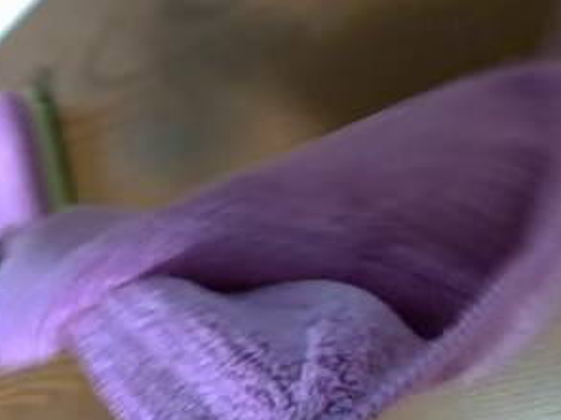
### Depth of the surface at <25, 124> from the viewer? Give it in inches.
21.4 inches

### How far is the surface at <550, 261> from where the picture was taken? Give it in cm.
28.6 centimetres

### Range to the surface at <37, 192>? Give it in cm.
52.7 centimetres

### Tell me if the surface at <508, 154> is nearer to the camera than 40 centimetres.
yes

